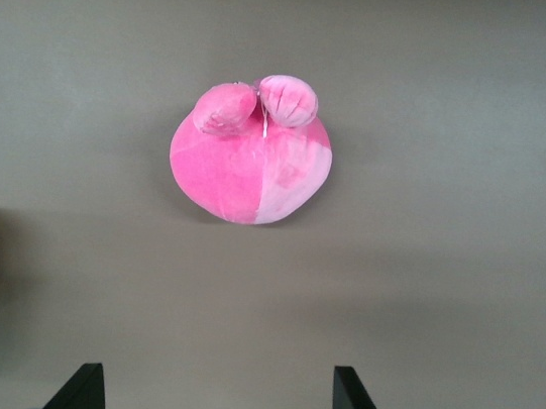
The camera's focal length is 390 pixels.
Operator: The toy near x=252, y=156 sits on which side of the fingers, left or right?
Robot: right
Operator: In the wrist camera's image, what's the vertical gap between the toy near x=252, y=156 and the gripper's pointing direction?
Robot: 10.9cm up
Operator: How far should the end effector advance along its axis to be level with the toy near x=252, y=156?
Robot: about 22.9cm
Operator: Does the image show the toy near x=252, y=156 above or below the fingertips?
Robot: above
